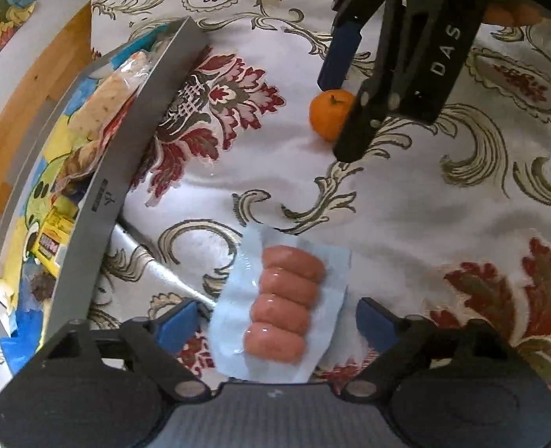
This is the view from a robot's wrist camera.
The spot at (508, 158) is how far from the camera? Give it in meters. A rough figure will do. 0.11 meters
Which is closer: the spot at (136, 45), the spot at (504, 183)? the spot at (504, 183)
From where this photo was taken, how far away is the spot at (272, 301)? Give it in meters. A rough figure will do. 0.14 meters
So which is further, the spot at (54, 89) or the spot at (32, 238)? the spot at (54, 89)
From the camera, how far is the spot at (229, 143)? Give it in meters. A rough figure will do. 0.19 meters
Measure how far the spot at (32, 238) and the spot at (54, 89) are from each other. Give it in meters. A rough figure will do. 0.23 meters
